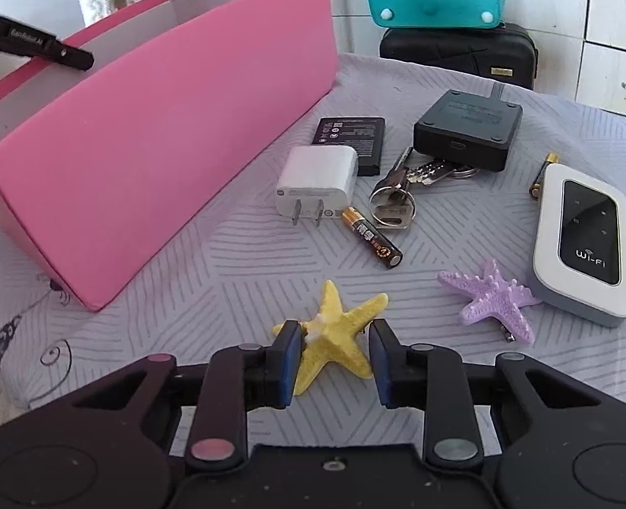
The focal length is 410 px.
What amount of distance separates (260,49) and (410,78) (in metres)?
0.15

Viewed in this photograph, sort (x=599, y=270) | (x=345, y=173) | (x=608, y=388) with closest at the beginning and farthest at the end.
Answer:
(x=608, y=388) < (x=599, y=270) < (x=345, y=173)

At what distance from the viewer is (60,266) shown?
170mm

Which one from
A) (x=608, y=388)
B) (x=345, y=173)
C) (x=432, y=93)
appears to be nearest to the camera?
(x=608, y=388)

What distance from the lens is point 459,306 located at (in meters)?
0.17

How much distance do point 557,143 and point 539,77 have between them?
2.838 ft

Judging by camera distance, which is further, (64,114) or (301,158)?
(301,158)

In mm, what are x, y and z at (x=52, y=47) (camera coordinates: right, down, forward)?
(-220, -168, 257)

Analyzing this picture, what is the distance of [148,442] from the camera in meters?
0.06

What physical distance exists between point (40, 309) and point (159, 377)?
184 millimetres

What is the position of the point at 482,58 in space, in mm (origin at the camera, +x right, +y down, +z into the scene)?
(353, -408, 733)

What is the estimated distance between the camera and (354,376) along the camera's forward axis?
0.495ft

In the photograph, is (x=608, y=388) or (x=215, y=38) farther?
(x=215, y=38)

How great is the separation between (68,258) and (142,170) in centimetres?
5.9

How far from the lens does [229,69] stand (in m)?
0.22

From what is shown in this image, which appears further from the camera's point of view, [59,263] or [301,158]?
[301,158]

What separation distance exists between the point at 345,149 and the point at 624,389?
191mm

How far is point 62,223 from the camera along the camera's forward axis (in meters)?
0.17

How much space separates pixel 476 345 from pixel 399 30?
33.74 inches

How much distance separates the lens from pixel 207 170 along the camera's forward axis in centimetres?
24.0

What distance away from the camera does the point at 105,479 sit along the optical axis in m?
0.05

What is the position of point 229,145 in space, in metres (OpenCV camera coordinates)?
(-0.053, -0.068, 0.249)

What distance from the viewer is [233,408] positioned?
70 mm
